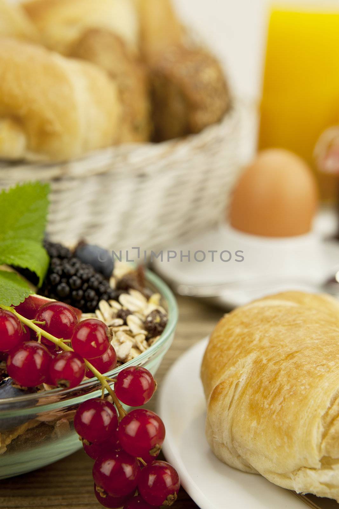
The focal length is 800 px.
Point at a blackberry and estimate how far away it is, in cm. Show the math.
Position in the image: (76, 282)
Opposite edges: (49, 266), (115, 299)
Apparent size = sqrt((115 - 49)^2 + (299 - 266)^2) = 74 px
Physical size: about 2.4 cm
Depth = focal length * physical size / apparent size = 800 * 2.4 / 74 = 25.9 cm
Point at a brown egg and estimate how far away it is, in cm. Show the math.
Position in the image: (275, 196)
Opposite edges: (245, 232), (303, 161)
Apparent size = sqrt((303 - 245)^2 + (232 - 161)^2) = 92 px
Physical size: about 4.2 cm
Depth = focal length * physical size / apparent size = 800 * 4.2 / 92 = 36.5 cm
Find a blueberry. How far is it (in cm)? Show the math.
Position in the image: (96, 258)
Opposite edges: (77, 246), (112, 269)
Apparent size = sqrt((112 - 77)^2 + (269 - 246)^2) = 42 px
Physical size: about 1.4 cm
Depth = focal length * physical size / apparent size = 800 * 1.4 / 42 = 26.7 cm
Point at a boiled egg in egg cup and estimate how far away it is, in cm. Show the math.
Position in the image: (275, 220)
Opposite edges: (268, 149), (282, 280)
Apparent size = sqrt((282 - 268)^2 + (280 - 149)^2) = 132 px
Physical size: about 6.0 cm
Depth = focal length * physical size / apparent size = 800 * 6.0 / 132 = 36.4 cm
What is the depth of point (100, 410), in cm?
21.4
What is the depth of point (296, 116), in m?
0.45
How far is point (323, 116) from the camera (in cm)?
45.0
